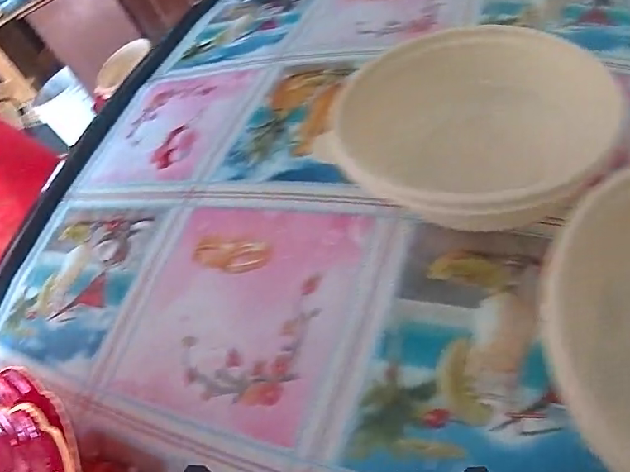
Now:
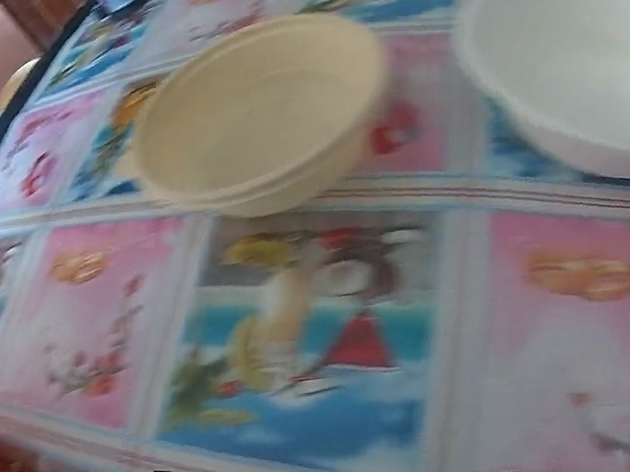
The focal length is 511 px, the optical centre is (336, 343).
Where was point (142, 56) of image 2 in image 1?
[300, 42]
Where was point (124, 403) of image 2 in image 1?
[294, 419]
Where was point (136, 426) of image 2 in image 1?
[310, 447]
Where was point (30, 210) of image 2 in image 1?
[165, 183]
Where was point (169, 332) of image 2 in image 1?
[359, 345]
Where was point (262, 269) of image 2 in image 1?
[474, 290]
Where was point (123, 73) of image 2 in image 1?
[279, 56]
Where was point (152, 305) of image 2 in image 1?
[335, 310]
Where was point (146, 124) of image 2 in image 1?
[345, 106]
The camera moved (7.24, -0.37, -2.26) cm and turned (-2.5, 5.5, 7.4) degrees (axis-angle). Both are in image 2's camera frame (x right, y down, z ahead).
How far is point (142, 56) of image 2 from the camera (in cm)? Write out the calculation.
In image 1: (300, 42)
Lens distortion: too large to triangulate
Depth by eye ≈ 37.0 cm
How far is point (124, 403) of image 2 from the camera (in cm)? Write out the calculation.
In image 1: (294, 419)
Lens distortion: too large to triangulate
Depth by eye ≈ 24.3 cm
